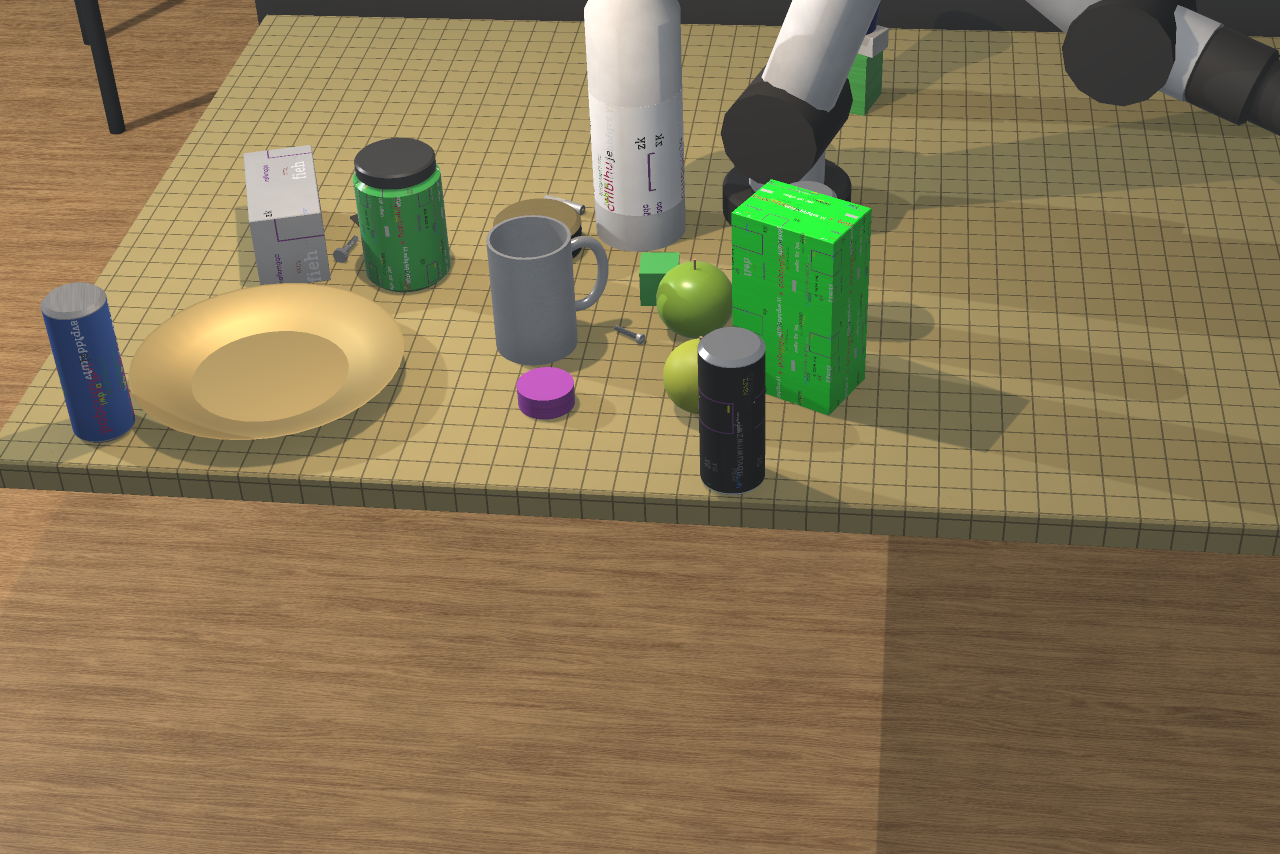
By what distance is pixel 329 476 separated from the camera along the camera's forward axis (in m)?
1.62

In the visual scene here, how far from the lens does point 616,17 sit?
1749mm

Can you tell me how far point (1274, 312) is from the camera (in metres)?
1.77

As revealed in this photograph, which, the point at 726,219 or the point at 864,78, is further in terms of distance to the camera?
the point at 864,78

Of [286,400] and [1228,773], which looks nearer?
[286,400]

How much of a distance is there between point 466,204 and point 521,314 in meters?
0.30

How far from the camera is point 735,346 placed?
1.52m

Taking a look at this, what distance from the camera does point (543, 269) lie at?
1.68 metres

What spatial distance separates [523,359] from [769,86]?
35.1 cm

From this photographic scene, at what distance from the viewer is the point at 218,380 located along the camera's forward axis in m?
1.73

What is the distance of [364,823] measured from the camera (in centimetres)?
211.5

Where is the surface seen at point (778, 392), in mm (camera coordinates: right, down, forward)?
(119, -30, 1684)

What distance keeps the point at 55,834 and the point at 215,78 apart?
1802 mm

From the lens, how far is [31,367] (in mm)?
2835

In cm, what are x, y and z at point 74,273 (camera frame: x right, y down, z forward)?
(-87.8, -23.8, 303.7)

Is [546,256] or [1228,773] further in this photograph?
[1228,773]

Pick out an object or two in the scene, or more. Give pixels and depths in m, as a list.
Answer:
- box (804,290): 1.606 m
- plate (266,361): 1.754 m

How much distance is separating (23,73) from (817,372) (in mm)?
2417
